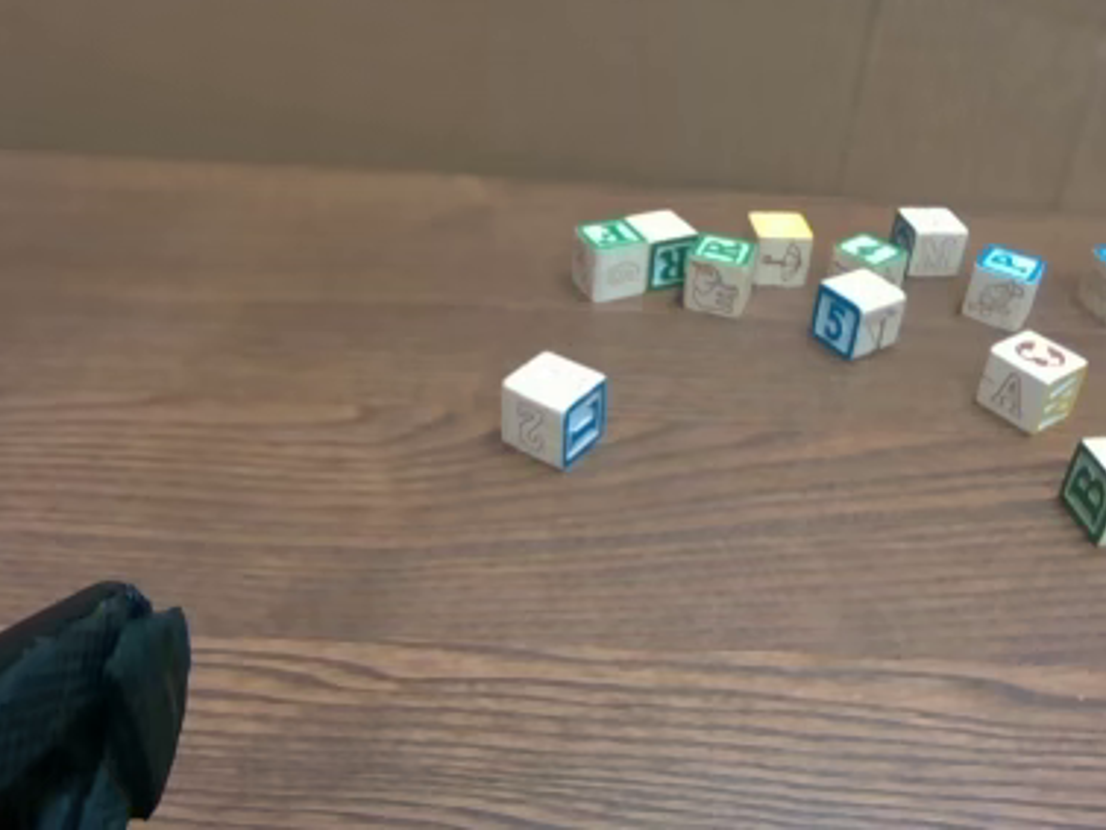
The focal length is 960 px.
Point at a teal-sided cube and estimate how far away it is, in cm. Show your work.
Pixel: (667, 233)
Edge pixels: (657, 213), (679, 283)
Span in pixels = sqrt((679 - 657)^2 + (283 - 213)^2) = 73 px
Real span: about 3.8 cm
Distance from the camera = focal length * real span / span in pixels = 960 * 3.8 / 73 = 50.0 cm
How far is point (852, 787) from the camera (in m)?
0.266
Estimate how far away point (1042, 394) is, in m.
0.402
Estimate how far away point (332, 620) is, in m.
0.302
